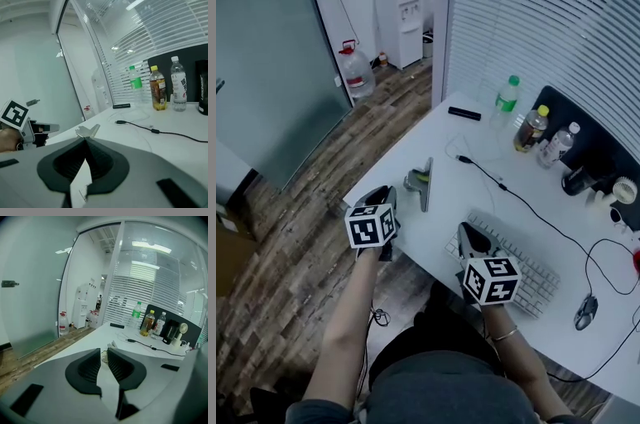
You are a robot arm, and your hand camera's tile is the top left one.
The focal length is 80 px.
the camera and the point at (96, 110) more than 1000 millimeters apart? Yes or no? yes
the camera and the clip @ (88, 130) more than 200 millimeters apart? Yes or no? yes
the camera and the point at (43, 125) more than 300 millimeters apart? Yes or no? no
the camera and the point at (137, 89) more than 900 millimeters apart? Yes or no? no
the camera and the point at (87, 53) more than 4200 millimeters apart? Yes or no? no
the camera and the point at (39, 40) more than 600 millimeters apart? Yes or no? yes
